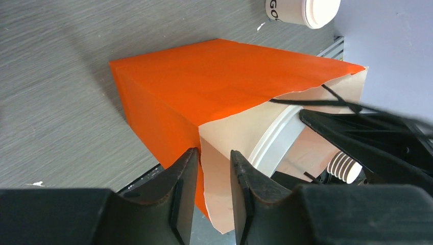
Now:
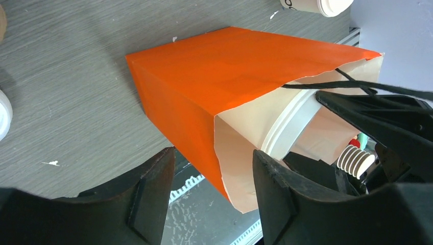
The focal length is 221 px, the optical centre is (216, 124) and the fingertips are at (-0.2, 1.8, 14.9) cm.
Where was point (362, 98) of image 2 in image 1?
[347, 117]
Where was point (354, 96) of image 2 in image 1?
[338, 115]
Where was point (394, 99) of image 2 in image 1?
[380, 118]
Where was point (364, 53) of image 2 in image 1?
[349, 68]
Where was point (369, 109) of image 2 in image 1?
[354, 130]
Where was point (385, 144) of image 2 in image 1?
[371, 169]
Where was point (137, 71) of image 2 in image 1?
[121, 79]
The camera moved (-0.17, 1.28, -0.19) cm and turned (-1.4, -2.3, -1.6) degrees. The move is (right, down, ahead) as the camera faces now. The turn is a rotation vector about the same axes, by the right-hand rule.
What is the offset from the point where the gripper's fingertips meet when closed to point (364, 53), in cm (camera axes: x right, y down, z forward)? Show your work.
In image 1: (349, 68)
Lens distortion: small
Without the rotation = (349, 68) rotated by (1.4, 2.3, 1.6) degrees = (364, 65)
Shift in y = 65 - 53 = 12 px
Pixels from centre = 65 - 124 = -59 px
Depth = (focal length * move down - pixels from centre * move ahead) / shift = (221 * 1.28 - (-59) * (-0.19)) / 12 = (282.88 - 11.21) / 12 = 271.67 / 12 = 22.6 cm
Right of the camera ~ 15.3 cm
Down from the camera ~ -7.3 cm
Offset = (right, down, depth) - fingertips = (15.3, -7.3, 22.6) - (-0.2, 1.8, 14.9) = (15.5, -9.1, 7.7) cm
If I closed now, would that point be between the fingertips? no
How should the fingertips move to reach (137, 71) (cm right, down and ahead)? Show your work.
In image 1: (121, 79)
Lens distortion: small
Without the rotation = (121, 79) rotated by (1.4, 2.3, 1.6) degrees = (132, 72)
Shift in x = 132 - 137 = -5 px, too small to triangulate
Depth ~ 31.9 cm
Right of the camera = (x - centre x) * depth / focal length = (137 - 216) * 31.9 / 221 = -11.4 cm
Down from the camera = (y - centre y) * depth / focal length = (71 - 124) * 31.9 / 221 = -7.7 cm
Offset = (right, down, depth) - fingertips = (-11.4, -7.7, 31.9) - (-0.2, 1.8, 14.9) = (-11.2, -9.5, 17.0) cm
If I closed now, would that point be between the fingertips? no
